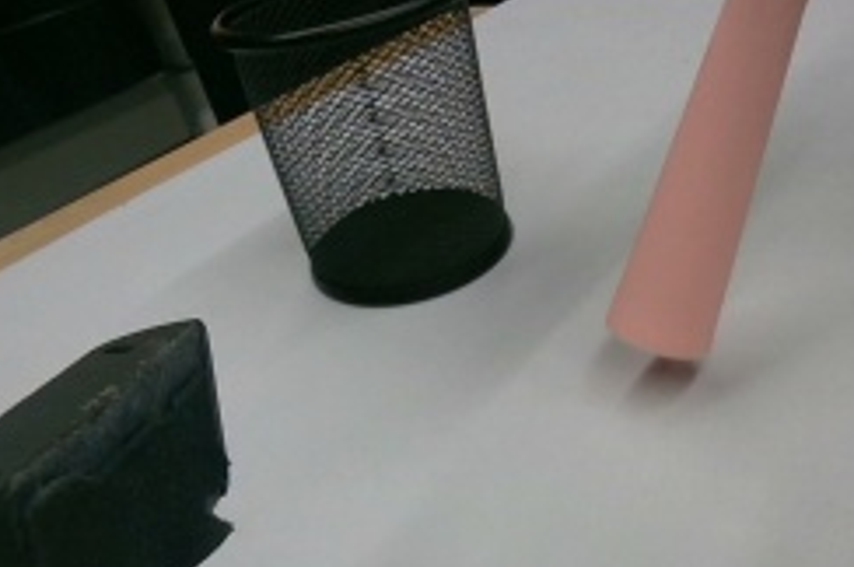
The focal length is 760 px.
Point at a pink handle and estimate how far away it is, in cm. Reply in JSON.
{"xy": [712, 180], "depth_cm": 20.3}
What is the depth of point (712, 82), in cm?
20.3
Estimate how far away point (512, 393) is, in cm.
23.5
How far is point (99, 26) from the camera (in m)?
1.565
